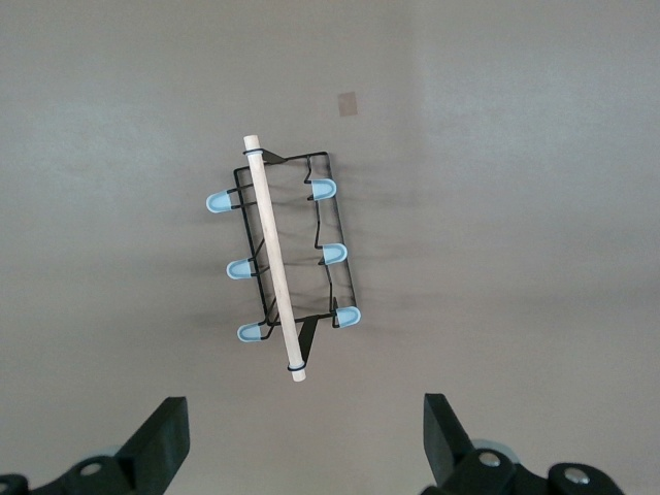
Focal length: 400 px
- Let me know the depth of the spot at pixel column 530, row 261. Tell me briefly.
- The camera is 55.6 centimetres from the spot at pixel column 530, row 261.
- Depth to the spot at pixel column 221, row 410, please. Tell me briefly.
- Roughly 61.0 centimetres.
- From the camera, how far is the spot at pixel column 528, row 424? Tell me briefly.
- Depth: 59.7 centimetres.
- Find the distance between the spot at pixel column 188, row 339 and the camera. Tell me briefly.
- It's roughly 59.2 centimetres from the lens.
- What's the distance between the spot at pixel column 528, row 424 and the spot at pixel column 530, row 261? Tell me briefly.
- 25.1 centimetres or so.
